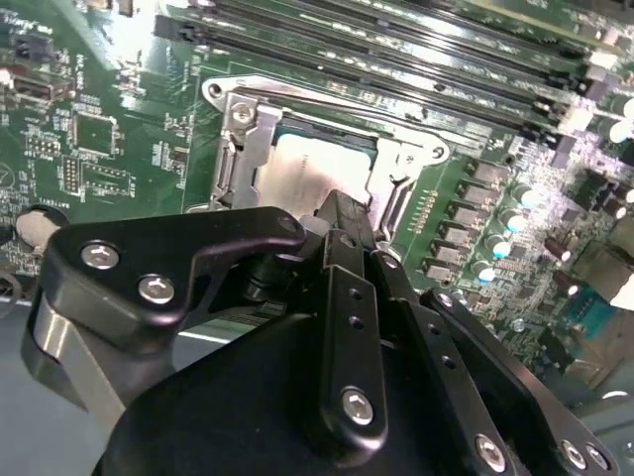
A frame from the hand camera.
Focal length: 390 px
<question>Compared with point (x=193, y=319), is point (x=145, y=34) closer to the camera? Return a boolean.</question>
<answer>false</answer>
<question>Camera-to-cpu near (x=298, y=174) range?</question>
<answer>approximately 164 millimeters</answer>
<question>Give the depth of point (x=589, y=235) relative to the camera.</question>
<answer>approximately 190 millimeters</answer>
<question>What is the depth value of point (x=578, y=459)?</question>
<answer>approximately 77 millimeters</answer>
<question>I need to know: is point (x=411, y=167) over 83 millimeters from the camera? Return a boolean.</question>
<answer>true</answer>
